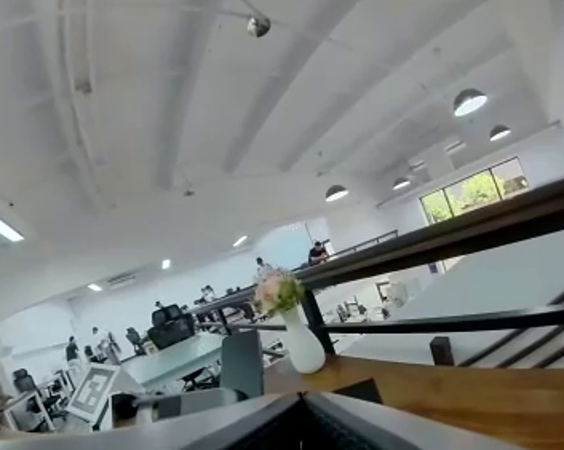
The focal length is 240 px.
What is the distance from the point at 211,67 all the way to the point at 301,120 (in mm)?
2156

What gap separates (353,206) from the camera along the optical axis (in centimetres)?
673.5

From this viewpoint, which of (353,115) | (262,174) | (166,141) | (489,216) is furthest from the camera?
(262,174)

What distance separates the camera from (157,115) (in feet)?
11.977

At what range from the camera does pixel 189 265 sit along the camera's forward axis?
5.425 metres

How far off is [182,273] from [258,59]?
14.564 feet

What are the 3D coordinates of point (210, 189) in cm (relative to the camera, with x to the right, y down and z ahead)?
(-168.0, -86.7, 574.2)

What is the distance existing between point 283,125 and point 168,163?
2.403 m

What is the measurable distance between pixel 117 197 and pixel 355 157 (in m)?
5.794

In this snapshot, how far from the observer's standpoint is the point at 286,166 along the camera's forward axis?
20.434ft

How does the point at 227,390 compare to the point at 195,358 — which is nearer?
the point at 227,390

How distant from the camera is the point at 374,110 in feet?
16.092

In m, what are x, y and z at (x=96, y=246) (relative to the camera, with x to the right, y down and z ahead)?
(-3.992, 0.293, 4.624)

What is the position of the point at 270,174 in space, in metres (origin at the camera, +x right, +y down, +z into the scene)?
(-0.289, -1.287, 6.301)

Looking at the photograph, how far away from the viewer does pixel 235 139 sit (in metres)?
5.009

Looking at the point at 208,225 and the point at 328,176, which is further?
the point at 328,176

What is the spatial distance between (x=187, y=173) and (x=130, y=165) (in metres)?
1.239

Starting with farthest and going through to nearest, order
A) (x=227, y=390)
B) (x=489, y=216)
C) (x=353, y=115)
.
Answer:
(x=353, y=115)
(x=489, y=216)
(x=227, y=390)

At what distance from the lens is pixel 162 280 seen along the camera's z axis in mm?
5162

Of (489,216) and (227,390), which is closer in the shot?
(227,390)

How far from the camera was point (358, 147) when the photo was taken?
6.078 meters

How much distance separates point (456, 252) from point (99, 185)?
217.32 inches

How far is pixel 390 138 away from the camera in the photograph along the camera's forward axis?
5752mm
